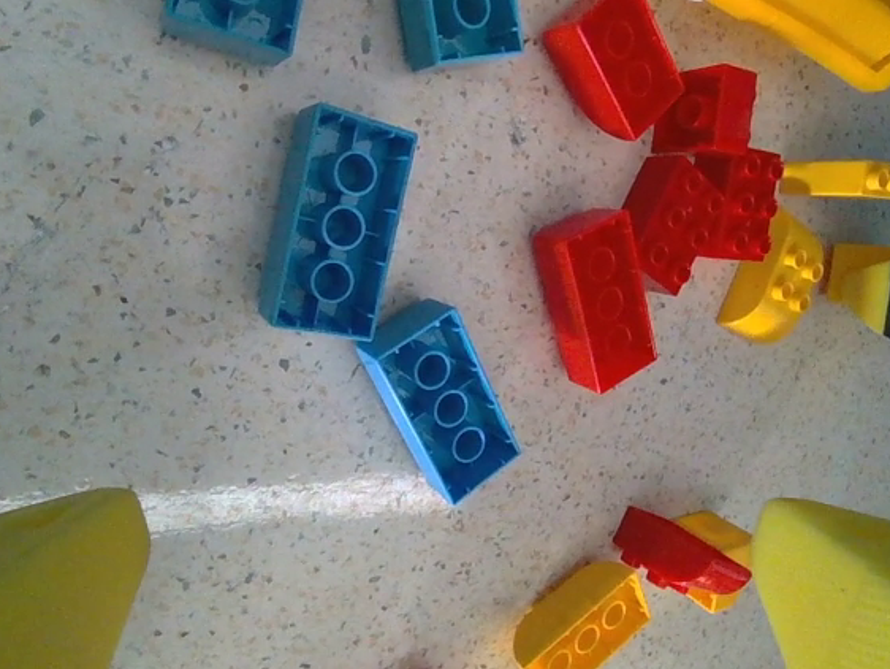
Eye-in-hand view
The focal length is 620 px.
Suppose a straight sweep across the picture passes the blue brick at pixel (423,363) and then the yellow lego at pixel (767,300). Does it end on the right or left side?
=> right
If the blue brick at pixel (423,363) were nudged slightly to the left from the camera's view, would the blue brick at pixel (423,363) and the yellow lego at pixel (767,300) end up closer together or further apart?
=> further apart
